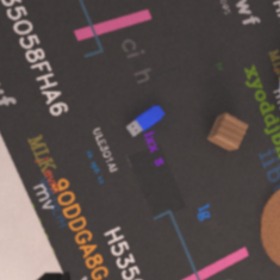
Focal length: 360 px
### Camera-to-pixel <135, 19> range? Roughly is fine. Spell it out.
thirty-eight centimetres

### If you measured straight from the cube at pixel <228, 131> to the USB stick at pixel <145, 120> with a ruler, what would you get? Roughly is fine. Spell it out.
eight centimetres

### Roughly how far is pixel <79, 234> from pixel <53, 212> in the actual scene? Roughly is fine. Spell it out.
three centimetres

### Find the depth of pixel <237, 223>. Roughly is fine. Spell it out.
thirty-seven centimetres

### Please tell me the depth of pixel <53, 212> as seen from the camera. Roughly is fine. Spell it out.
thirty-five centimetres

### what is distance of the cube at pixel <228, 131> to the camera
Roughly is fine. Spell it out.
thirty-five centimetres

